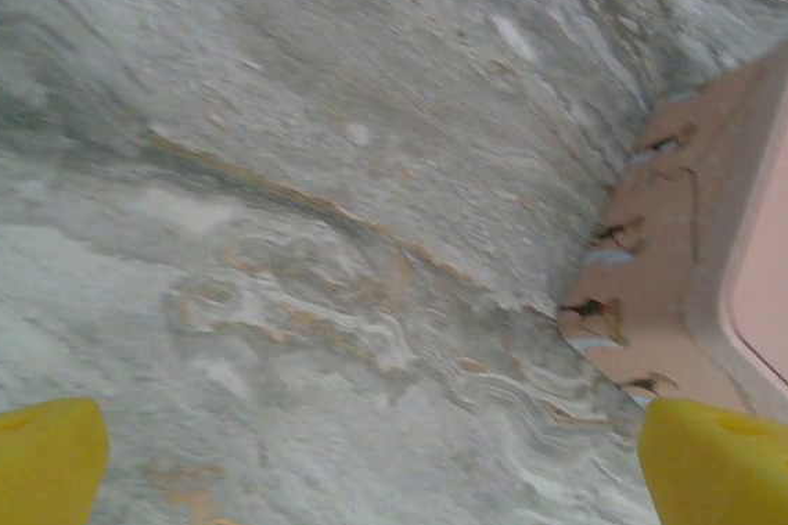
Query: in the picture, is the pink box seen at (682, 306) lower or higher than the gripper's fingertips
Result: higher
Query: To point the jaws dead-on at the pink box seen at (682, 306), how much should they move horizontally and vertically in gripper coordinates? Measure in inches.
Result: 4.6 in right, 1.7 in down
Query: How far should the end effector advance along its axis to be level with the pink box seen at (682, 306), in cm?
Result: about 10.4 cm
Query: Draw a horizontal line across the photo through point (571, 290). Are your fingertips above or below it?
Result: below
